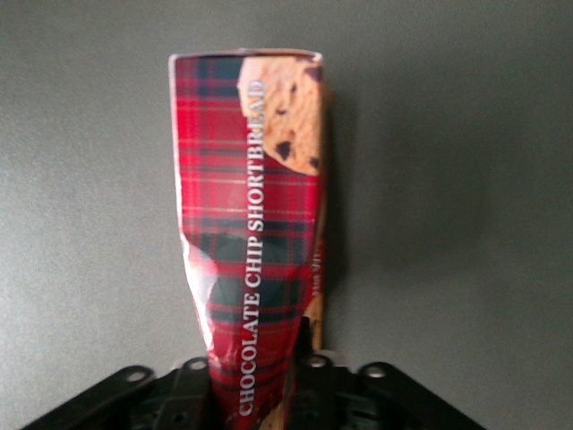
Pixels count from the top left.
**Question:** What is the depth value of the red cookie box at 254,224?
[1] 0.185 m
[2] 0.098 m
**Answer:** [2] 0.098 m

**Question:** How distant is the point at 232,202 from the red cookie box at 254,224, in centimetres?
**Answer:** 0.9 cm

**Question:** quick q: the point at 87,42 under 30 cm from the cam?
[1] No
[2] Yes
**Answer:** [2] Yes

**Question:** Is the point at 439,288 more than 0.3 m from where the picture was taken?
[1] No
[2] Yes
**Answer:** [1] No

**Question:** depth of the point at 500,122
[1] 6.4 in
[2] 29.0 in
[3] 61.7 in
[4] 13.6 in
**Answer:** [1] 6.4 in

